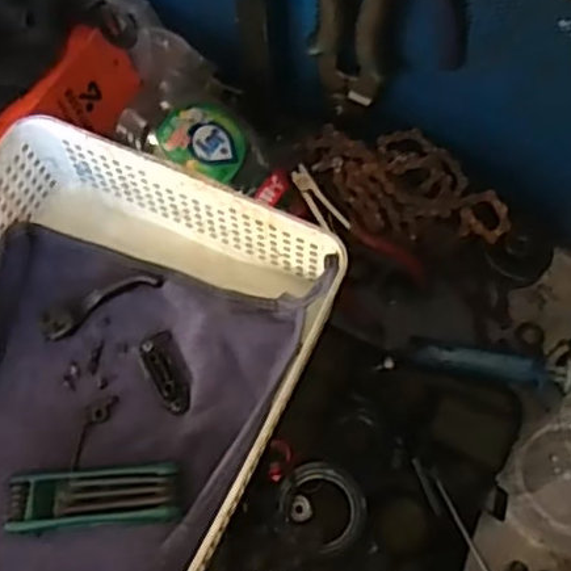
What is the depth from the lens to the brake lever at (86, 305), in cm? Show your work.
Edges: (43, 334), (161, 275)
Physical span across the line of sight ≈ 9.2 cm
Apparent span = √((161 − 43)² + (334 − 275)²) = 132 px
Focal length ≈ 780 px
Depth = focal length × physical span ÷ apparent span = 780 × 9.2 ÷ 132 = 54.4 cm
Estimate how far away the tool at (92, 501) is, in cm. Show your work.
Edges: (9, 503), (179, 489)
Physical span across the line of sight ≈ 10.7 cm
Apparent span = √((179 − 9)² + (503 − 489)²) = 171 px
Depth = focal length × physical span ÷ apparent span = 780 × 10.7 ÷ 171 = 48.8 cm
